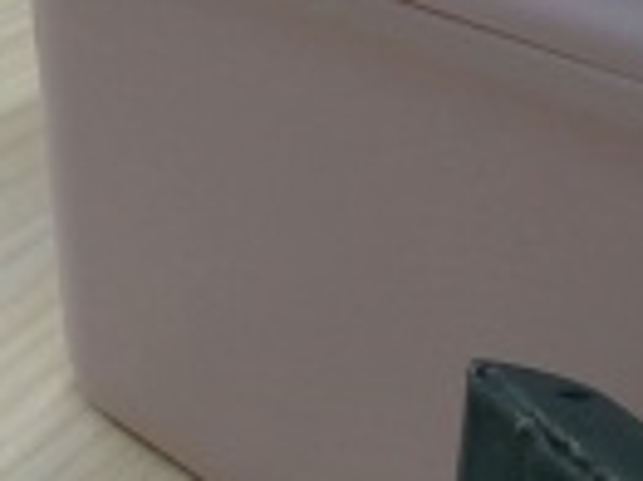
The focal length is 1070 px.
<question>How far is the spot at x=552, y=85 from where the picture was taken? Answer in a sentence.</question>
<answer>The spot at x=552, y=85 has a depth from the camera of 0.142 m.</answer>
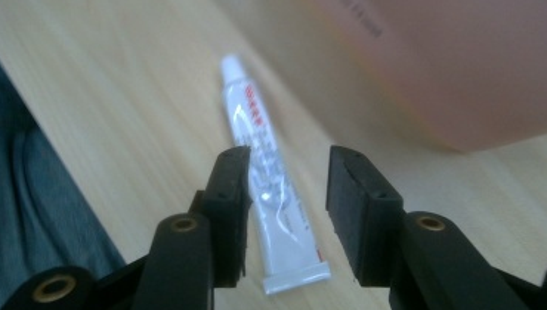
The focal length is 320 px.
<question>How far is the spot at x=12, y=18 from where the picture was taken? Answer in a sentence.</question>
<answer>The spot at x=12, y=18 has a depth from the camera of 0.201 m.</answer>
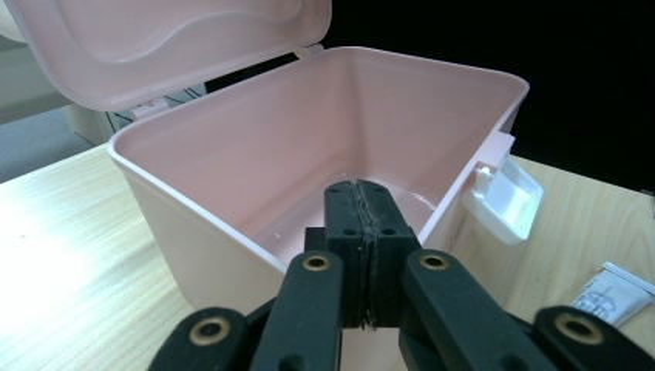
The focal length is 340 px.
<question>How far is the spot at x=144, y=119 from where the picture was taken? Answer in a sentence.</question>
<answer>The spot at x=144, y=119 has a depth from the camera of 0.178 m.</answer>
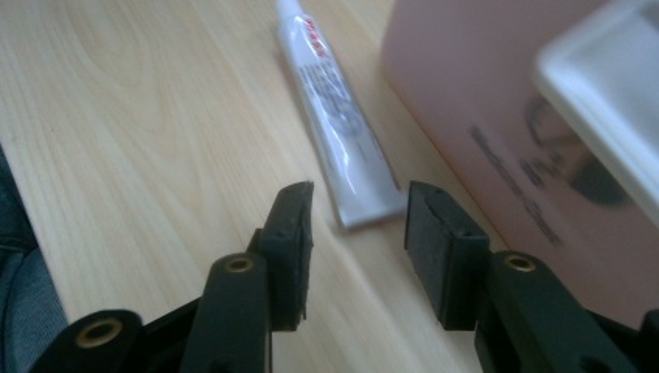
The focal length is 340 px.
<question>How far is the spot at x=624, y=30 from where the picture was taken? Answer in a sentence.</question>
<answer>The spot at x=624, y=30 has a depth from the camera of 0.066 m.</answer>
